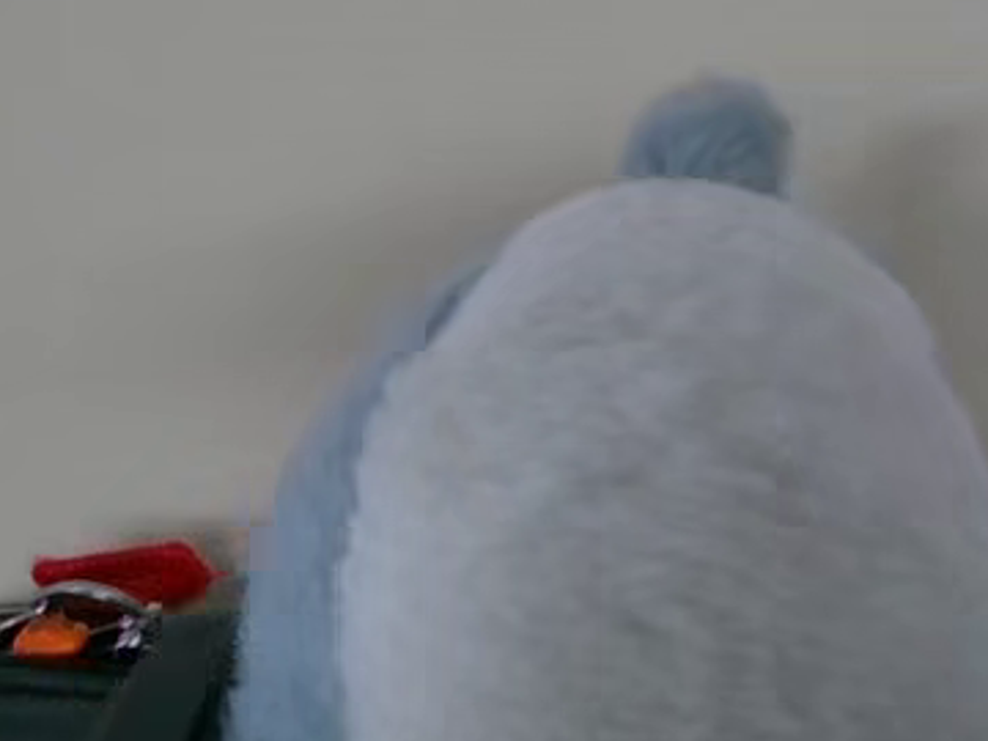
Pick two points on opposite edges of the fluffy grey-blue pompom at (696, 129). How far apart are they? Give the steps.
Actual span ~ 1.4 cm
Opposite edges: (637, 123), (790, 141)
Span in pixels = sqrt((790 - 637)**2 + (141 - 123)**2) = 154 px
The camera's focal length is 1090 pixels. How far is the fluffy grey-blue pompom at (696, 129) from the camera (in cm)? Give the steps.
Distance = focal length * actual span / span in pixels = 1090 * 1.4 / 154 = 9.9 cm
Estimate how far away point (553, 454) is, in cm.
6.8
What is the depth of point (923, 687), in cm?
6.9
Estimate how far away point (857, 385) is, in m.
0.073
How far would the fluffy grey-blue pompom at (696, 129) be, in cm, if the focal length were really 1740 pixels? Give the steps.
Distance = focal length * actual span / span in pixels = 1740 * 1.4 / 154 = 15.8 cm
